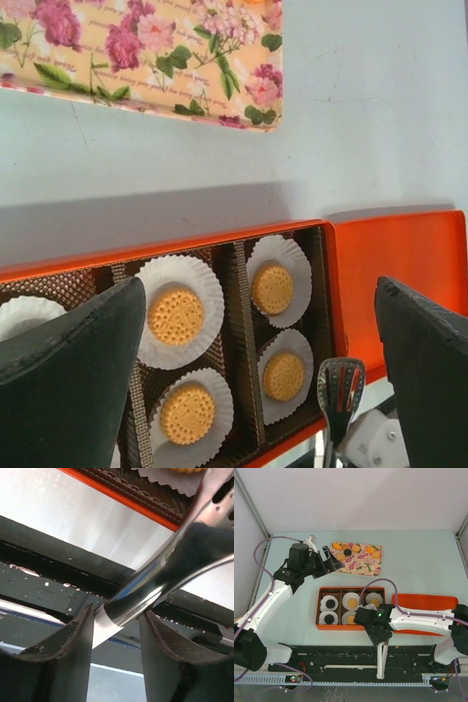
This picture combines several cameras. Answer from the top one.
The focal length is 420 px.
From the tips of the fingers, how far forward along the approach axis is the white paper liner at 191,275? 120 mm
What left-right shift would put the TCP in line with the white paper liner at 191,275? left 59 mm
